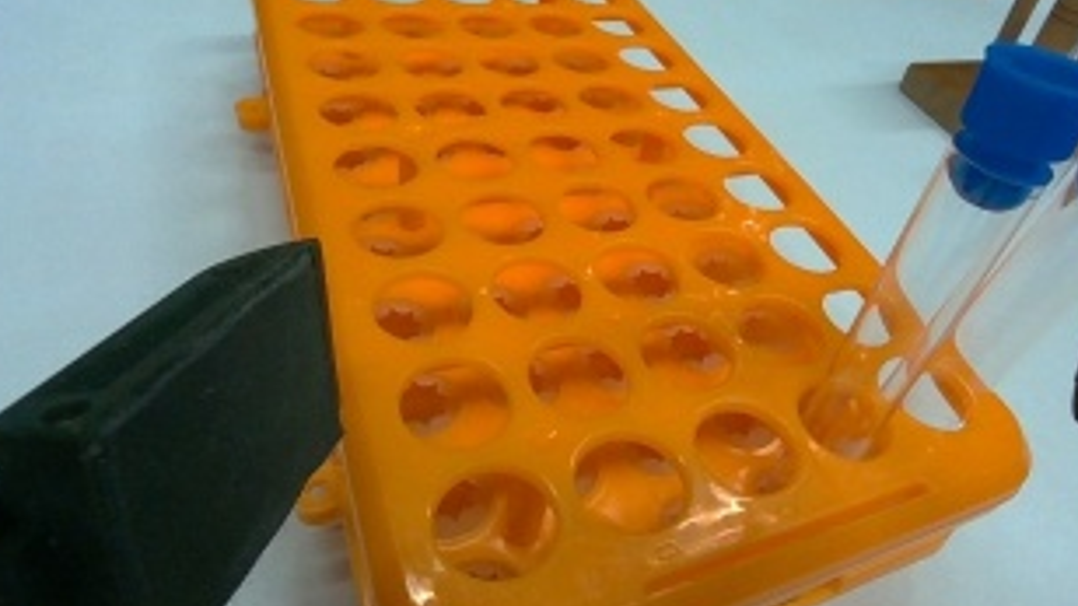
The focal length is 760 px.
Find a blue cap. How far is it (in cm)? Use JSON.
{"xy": [1037, 92], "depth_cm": 9.5}
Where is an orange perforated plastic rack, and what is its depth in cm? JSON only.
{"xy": [593, 267], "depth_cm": 16.0}
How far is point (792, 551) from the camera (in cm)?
12.2
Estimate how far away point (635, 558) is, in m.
0.114
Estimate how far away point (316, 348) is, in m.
0.083
